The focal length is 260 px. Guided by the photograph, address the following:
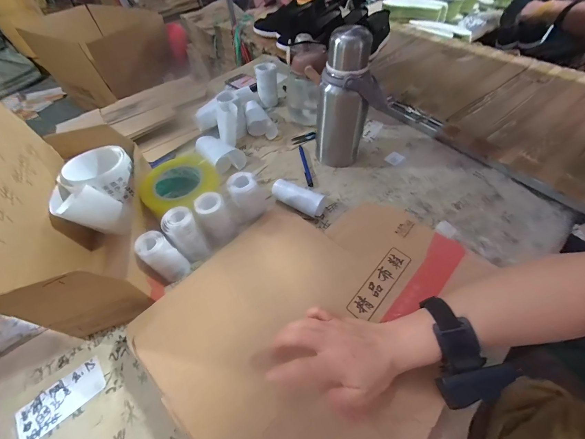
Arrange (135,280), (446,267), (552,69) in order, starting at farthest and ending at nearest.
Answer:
1. (552,69)
2. (446,267)
3. (135,280)

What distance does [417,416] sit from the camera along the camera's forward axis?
0.945 ft

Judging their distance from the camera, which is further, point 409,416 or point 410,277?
point 410,277

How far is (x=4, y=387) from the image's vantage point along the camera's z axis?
349mm

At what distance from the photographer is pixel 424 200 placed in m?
0.516

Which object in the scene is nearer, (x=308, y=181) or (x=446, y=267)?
(x=446, y=267)

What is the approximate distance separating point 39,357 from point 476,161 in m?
0.867

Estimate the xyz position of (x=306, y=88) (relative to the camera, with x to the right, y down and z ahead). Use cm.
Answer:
(3.5, -33.1, 64.5)

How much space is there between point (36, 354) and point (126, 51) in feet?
7.914

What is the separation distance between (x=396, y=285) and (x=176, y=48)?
261.7 cm

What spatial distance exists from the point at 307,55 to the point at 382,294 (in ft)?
1.692

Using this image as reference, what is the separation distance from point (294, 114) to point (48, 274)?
60.1cm

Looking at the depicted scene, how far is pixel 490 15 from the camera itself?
1389 millimetres

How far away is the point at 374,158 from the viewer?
582 mm

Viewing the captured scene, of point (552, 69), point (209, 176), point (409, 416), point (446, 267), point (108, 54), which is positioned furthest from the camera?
point (108, 54)

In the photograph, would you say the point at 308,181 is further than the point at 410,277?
Yes

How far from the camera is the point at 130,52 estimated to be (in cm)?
201.8

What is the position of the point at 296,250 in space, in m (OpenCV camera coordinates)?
(0.006, 0.049, 0.404)

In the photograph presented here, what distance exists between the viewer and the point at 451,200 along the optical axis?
1.688ft

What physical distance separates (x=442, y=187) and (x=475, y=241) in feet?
0.420

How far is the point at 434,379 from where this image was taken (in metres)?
0.293

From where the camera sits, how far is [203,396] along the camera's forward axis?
0.951 feet

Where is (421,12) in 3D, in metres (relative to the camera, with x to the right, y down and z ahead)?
(0.689, -1.103, 1.368)
